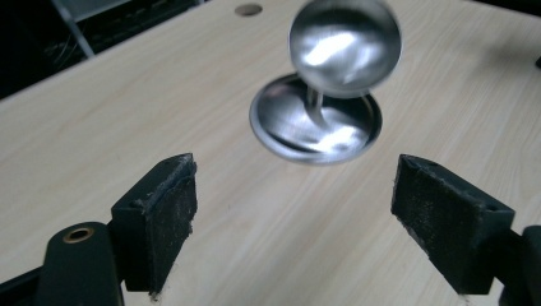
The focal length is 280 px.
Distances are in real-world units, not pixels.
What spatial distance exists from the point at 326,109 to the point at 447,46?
22.7cm

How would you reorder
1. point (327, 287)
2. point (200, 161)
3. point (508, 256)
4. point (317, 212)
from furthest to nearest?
point (200, 161) → point (317, 212) → point (327, 287) → point (508, 256)

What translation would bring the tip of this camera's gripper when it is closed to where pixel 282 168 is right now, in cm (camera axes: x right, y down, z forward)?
(0.2, 0.8, 16.0)

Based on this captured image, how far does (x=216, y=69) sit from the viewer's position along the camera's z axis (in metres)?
0.39

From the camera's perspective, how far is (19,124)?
33.0 cm

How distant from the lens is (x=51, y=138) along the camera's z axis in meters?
0.31

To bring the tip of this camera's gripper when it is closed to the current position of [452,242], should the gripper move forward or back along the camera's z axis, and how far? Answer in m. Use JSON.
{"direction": "back", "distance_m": 0.042}

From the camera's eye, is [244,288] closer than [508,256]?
No

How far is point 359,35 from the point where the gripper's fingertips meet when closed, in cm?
11.2

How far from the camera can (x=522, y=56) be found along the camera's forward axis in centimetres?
37.1

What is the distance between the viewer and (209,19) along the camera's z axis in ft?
1.58

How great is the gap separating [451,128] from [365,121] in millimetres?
93

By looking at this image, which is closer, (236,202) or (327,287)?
(327,287)

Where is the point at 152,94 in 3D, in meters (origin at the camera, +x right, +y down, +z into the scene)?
(-0.151, -0.075, 0.353)

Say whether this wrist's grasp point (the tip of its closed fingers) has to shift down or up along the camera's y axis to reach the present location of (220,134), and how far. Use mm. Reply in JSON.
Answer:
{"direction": "up", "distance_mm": 28}

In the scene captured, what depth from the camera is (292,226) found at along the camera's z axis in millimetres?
238

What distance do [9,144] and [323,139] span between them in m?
0.35

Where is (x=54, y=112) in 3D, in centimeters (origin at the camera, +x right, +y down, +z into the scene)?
(-26.9, -5.0, 34.1)

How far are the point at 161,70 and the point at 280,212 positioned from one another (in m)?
0.27

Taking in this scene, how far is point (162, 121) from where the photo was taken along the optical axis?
12.58 inches

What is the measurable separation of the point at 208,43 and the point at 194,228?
0.31 m

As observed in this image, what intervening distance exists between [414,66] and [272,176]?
0.830 ft

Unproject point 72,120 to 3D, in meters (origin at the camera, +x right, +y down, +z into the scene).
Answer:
(-0.239, -0.039, 0.331)

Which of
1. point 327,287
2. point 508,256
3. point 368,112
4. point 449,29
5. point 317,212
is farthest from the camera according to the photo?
point 449,29

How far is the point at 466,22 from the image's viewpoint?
0.43m

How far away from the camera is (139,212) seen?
6.3cm
